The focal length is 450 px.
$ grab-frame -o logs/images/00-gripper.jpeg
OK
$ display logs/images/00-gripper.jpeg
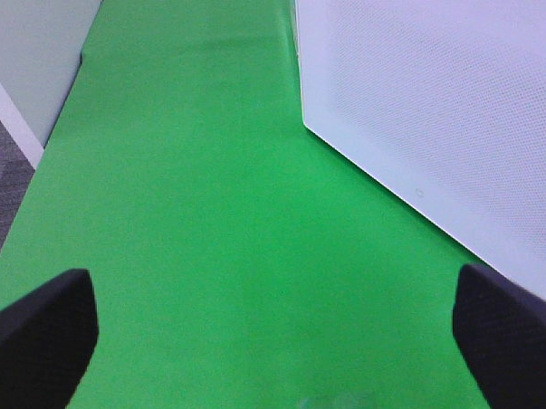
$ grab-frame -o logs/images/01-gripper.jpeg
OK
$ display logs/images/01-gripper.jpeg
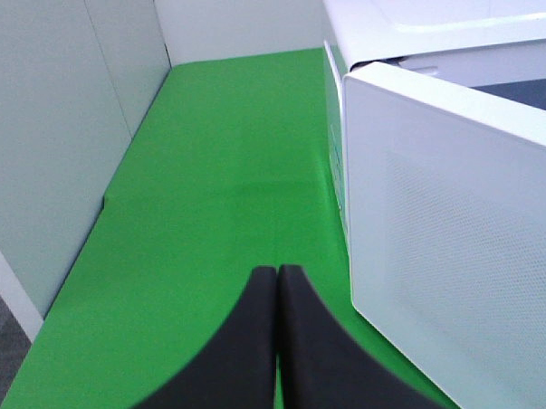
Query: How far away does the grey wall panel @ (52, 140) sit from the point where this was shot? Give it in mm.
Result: 633 mm
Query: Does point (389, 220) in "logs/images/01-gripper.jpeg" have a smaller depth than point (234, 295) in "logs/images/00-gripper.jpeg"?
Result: yes
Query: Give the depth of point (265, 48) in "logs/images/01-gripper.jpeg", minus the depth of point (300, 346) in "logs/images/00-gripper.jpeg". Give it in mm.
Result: 816 mm
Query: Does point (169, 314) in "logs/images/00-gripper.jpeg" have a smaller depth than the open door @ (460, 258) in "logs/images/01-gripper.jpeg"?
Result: no
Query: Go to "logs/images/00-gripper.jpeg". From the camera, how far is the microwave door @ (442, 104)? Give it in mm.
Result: 351 mm
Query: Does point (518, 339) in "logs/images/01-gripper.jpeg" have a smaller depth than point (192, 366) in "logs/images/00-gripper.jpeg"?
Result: yes
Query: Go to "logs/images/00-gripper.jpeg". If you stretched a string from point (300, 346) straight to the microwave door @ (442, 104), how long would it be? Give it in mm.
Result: 228 mm
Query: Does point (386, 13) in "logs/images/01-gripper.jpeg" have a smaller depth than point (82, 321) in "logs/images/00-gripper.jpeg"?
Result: no
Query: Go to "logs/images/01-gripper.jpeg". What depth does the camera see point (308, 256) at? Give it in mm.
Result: 574 mm
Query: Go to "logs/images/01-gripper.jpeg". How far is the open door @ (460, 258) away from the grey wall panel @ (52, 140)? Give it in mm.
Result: 562 mm
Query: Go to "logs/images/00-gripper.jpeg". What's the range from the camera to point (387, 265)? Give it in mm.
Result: 421 mm
